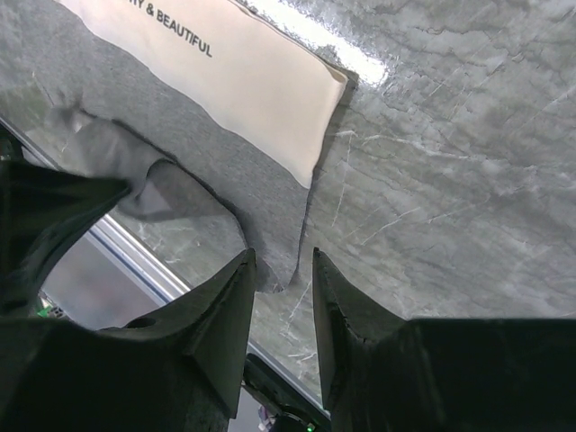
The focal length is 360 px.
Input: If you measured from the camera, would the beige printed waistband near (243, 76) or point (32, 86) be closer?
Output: the beige printed waistband near (243, 76)
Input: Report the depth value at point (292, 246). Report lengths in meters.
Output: Close to 0.268 m.
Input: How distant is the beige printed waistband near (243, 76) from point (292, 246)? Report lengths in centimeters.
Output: Approximately 12.3 cm.
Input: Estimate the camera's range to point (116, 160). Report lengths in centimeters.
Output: Maybe 29.9 cm.
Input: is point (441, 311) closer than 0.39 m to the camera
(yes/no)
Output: Yes
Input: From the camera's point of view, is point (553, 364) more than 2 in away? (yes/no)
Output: No
